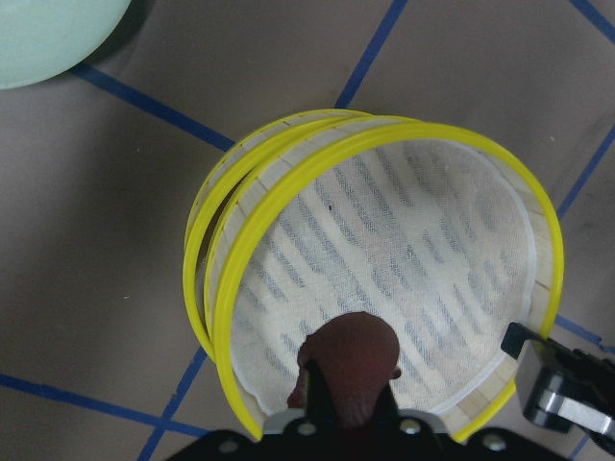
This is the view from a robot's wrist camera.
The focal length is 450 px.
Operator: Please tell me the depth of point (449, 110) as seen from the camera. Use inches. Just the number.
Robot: 14.3
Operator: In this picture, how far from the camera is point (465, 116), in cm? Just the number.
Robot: 36.9
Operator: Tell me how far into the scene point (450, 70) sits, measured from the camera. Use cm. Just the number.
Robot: 35.4
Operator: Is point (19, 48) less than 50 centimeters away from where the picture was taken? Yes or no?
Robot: yes
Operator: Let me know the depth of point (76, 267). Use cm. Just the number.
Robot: 32.9
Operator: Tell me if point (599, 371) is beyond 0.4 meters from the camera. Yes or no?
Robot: no
